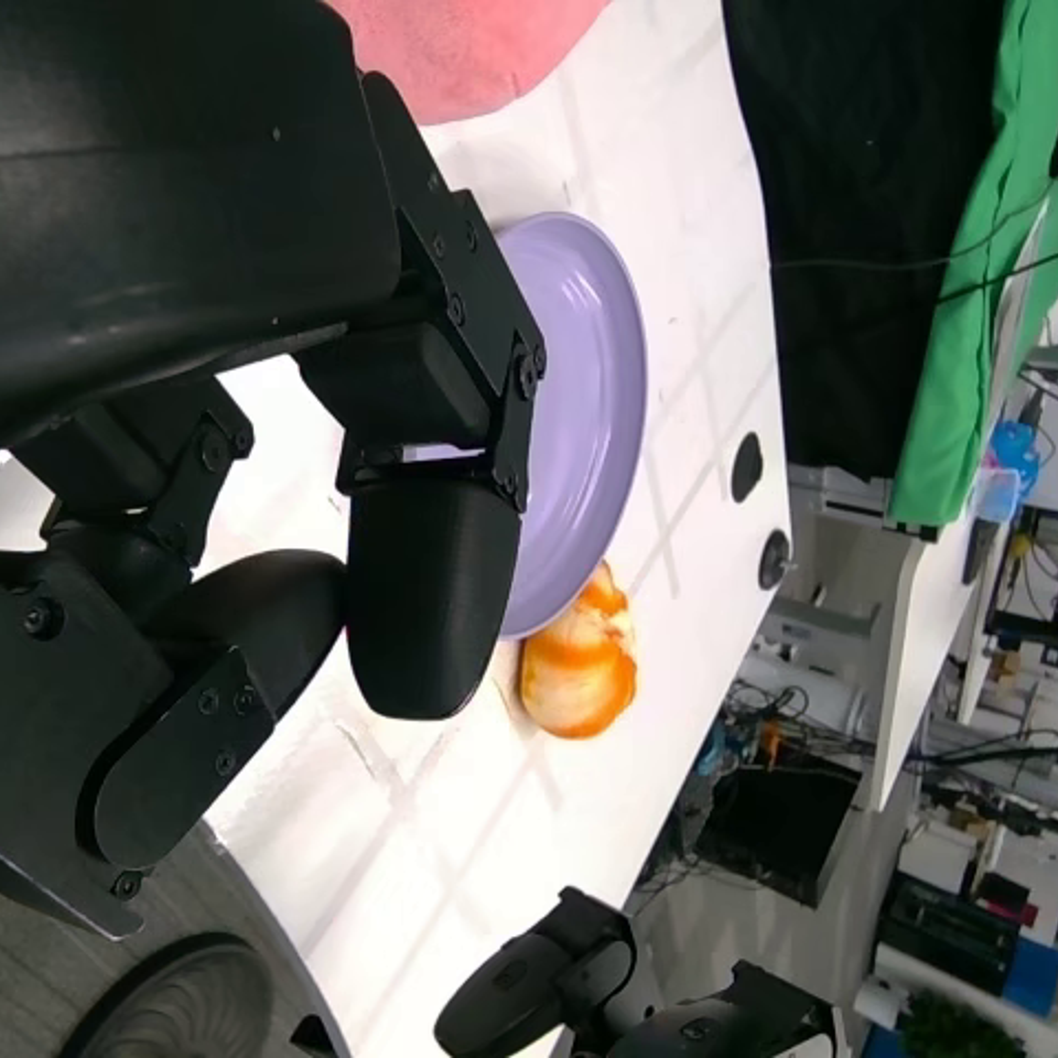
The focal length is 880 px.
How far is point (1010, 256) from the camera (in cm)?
91.1
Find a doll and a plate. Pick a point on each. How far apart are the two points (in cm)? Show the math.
Doll: at (580, 671), depth ≈ 47.6 cm
Plate: at (580, 397), depth ≈ 46.7 cm
Offset in the image plane ≈ 14.7 cm
Depth offset = 47.6 − 46.7 = 0.9 cm
Straight-line distance = √(offset in the image plane² + depth offset²) = √(14.7² + 0.9²) = 14.7 cm
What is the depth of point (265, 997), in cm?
155.6
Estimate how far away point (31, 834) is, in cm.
8.4
